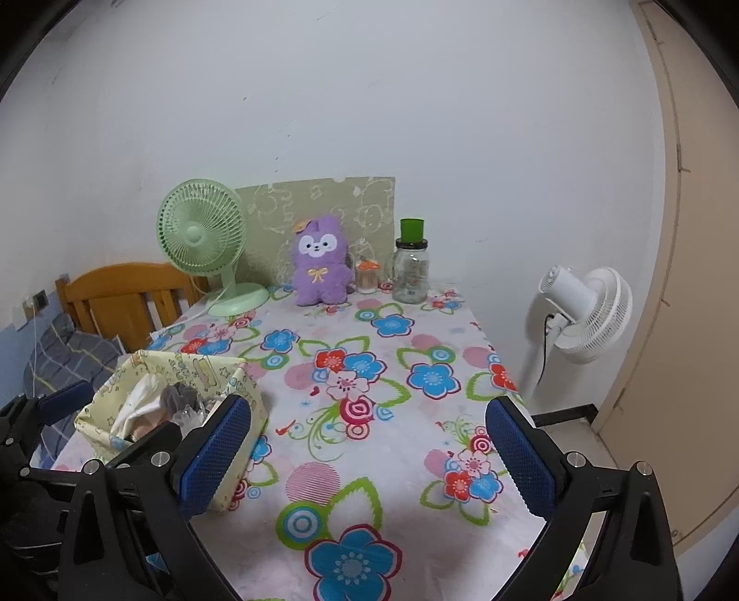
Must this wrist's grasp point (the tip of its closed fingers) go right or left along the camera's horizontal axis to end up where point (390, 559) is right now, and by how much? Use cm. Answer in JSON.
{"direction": "right", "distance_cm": 2.0}

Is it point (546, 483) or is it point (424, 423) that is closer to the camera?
point (546, 483)

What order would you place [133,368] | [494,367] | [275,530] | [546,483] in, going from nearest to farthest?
[546,483]
[275,530]
[133,368]
[494,367]

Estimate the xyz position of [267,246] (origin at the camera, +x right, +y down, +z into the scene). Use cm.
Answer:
(-27.3, -19.1, 72.8)

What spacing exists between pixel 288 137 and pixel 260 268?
0.371m

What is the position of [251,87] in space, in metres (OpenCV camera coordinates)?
(-0.300, -0.597, 0.517)

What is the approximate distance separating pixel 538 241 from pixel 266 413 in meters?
0.805

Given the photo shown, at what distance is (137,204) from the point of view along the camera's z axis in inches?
25.07

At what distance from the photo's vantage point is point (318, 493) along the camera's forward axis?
0.820ft

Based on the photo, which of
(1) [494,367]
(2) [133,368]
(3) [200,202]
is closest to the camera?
(2) [133,368]

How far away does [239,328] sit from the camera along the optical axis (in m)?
0.561

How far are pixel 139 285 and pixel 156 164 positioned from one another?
1.308 feet

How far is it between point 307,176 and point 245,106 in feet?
0.918

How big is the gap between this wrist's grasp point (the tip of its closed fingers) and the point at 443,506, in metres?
0.196

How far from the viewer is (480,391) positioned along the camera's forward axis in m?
0.377

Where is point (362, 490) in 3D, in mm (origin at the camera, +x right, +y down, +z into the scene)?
(-4, 178, 254)

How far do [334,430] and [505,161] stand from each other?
2.419ft

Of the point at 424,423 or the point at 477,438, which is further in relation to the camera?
the point at 424,423

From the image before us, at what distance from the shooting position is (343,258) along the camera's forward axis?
65.3 centimetres

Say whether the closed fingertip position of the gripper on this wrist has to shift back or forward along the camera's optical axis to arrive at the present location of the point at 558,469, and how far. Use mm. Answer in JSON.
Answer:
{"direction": "back", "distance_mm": 70}

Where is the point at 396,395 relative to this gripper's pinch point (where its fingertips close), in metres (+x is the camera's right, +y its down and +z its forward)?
(0.040, 0.072, 0.254)

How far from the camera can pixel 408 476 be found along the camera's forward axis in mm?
266

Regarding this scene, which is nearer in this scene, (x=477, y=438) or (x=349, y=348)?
(x=477, y=438)

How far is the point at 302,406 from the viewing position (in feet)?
1.196

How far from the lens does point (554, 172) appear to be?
60.2 cm

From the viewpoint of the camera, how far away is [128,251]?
70.3 cm

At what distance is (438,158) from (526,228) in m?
0.316
